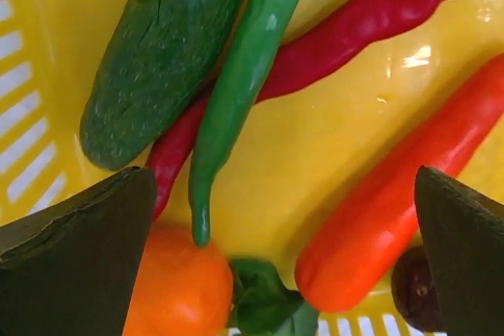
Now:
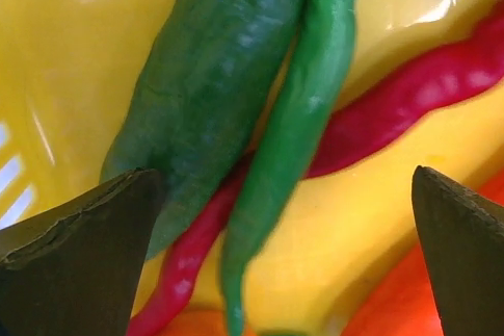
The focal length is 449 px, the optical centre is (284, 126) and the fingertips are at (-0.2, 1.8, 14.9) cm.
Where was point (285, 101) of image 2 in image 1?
[248, 17]
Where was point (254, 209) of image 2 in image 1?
[218, 115]
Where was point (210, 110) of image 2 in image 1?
[187, 21]
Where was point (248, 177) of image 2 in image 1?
[218, 88]
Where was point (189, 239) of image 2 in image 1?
[166, 148]
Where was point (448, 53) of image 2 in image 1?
out of view
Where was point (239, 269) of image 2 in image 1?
[207, 177]
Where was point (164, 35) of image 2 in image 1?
out of view
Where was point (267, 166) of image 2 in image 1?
[232, 75]
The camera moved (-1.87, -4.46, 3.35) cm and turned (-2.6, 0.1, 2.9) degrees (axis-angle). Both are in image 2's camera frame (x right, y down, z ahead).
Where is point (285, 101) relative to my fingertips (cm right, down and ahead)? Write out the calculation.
In image 1: (248, 17)
Lens distortion: small
Without the rotation = (248, 17) rotated by (2.6, -0.1, -2.9) degrees = (241, -3)
Parallax in y = -3 − 101 = -104 px
Pixels from centre = -3 − 126 = -129 px
Depth = (focal length × move down − pixels from centre × move ahead) ÷ parallax = (449 × (-4.46) − (-129) × 3.35) ÷ (-104) = (-2002.54 − (-432.15)) ÷ (-104) = -1570.39 ÷ (-104) = 15.1 cm
Right of the camera = (x − centre x) × depth ÷ focal length = (285 − 284) × 15.1 ÷ 449 = 0.0 cm
Down from the camera = (y − centre y) × depth ÷ focal length = (101 − 126) × 15.1 ÷ 449 = -0.8 cm
Offset = (right, down, depth) − fingertips = (0.0, -0.8, 15.1) − (-0.2, 1.8, 14.9) = (0.2, -2.6, 0.2) cm
Is that point where the fingertips would close? no
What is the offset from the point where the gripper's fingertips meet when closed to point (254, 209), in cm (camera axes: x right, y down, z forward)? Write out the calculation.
In image 1: (218, 115)
Lens distortion: small
Without the rotation = (218, 115) rotated by (2.6, -0.1, -2.9) degrees = (216, 98)
Parallax in y = 98 − 209 = -111 px
Pixels from centre = 98 − 126 = -28 px
Depth = (focal length × move down − pixels from centre × move ahead) ÷ parallax = (449 × (-4.46) − (-28) × 3.35) ÷ (-111) = (-2002.54 − (-93.8)) ÷ (-111) = -1908.74 ÷ (-111) = 17.2 cm
Right of the camera = (x − centre x) × depth ÷ focal length = (254 − 284) × 17.2 ÷ 449 = -1.1 cm
Down from the camera = (y − centre y) × depth ÷ focal length = (209 − 126) × 17.2 ÷ 449 = 3.2 cm
Offset = (right, down, depth) − fingertips = (-1.1, 3.2, 17.2) − (-0.2, 1.8, 14.9) = (-0.9, 1.4, 2.3) cm
Is that point where the fingertips would close? no
